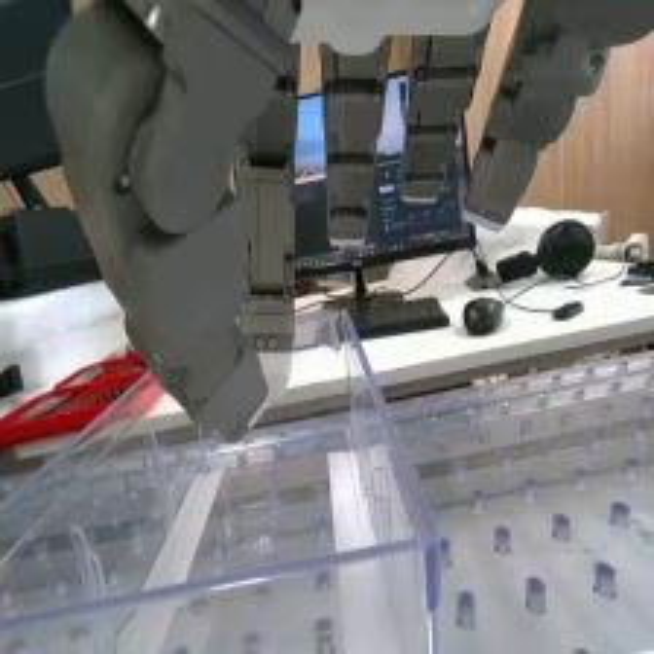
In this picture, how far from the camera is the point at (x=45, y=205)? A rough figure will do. Approximately 1069 mm.
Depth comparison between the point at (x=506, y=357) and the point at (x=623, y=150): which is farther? The point at (x=623, y=150).
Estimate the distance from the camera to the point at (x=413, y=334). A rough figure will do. Approximately 703 mm.
